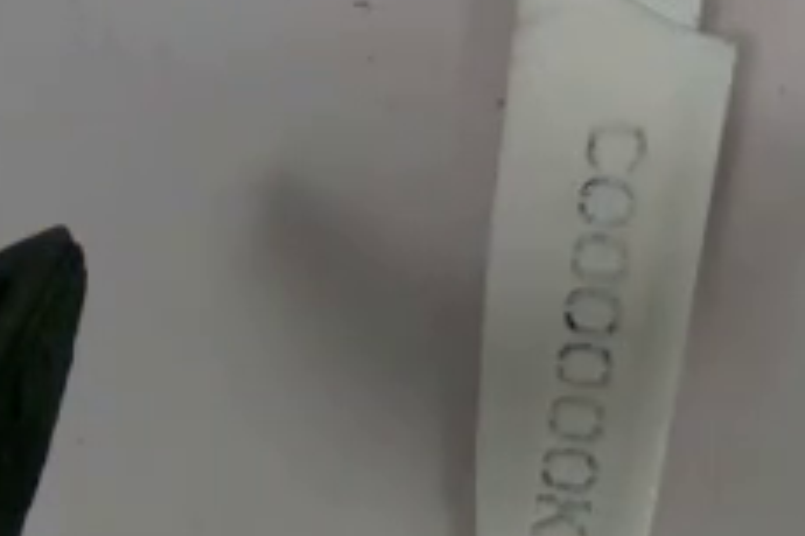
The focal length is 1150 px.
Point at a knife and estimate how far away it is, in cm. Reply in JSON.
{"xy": [617, 71], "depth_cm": 14.5}
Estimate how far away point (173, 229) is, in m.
0.166
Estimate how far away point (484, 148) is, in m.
0.158
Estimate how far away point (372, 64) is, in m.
0.158
